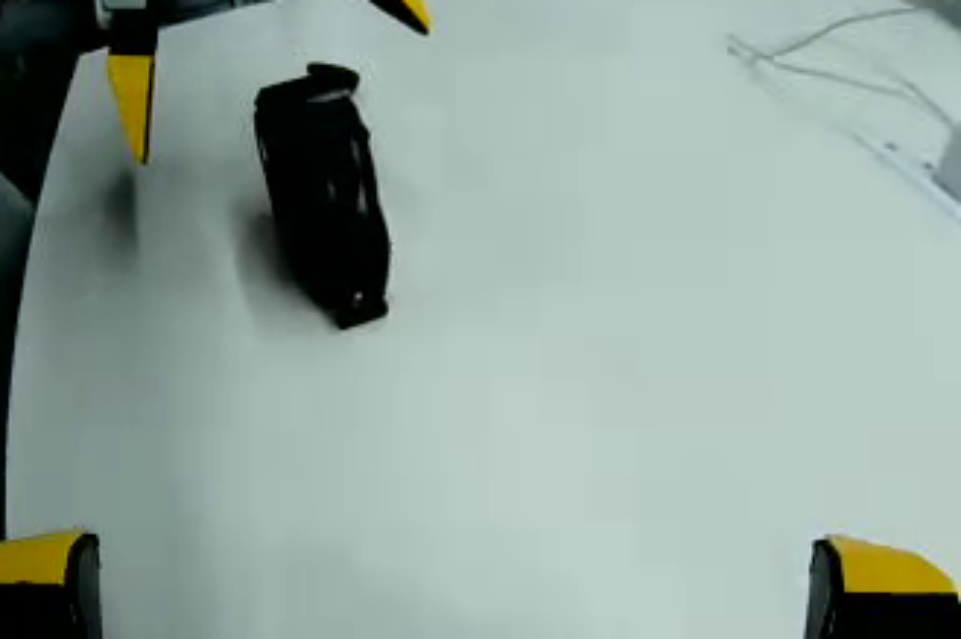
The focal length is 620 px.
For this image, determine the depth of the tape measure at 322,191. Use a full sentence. The z-distance from the camera to the tape measure at 322,191 is 25.4 centimetres.
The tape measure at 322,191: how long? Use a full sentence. End to end, the tape measure at 322,191 spans about 11.7 centimetres.
